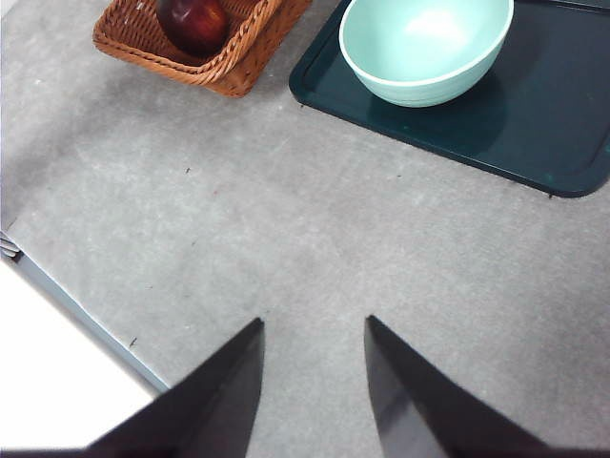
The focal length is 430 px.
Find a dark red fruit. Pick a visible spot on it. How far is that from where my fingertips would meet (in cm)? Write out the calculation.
Where the fingertips would meet: pixel (316, 331), depth ~ 12.3 cm
Dark red fruit: pixel (195, 21), depth ~ 40.8 cm
Forward = object depth - fingertip depth = 40.8 - 12.3 = 28.5 cm
Right of the fingertips ~ -11.1 cm
Down from the fingertips ~ -22.4 cm
Total distance = sqrt(forward**2 + right**2 + down**2) = sqrt(28.5**2 + (-11.1)**2 + (-22.4)**2) = 37.9 cm
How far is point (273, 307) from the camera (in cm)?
32.0
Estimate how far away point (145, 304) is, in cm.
35.9
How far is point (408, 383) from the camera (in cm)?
8.4
